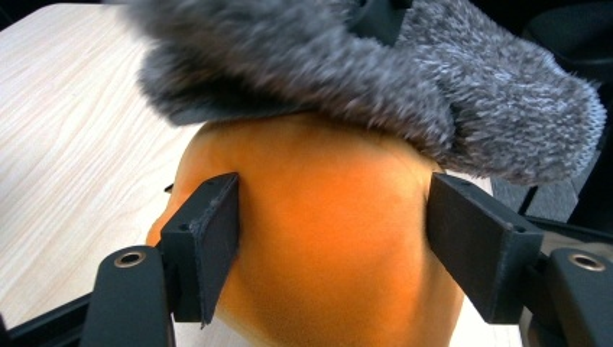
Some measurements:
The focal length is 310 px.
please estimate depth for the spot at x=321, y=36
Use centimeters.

8.3

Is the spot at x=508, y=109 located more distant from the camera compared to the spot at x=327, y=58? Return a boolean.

True

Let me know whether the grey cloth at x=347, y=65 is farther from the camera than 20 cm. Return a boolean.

False

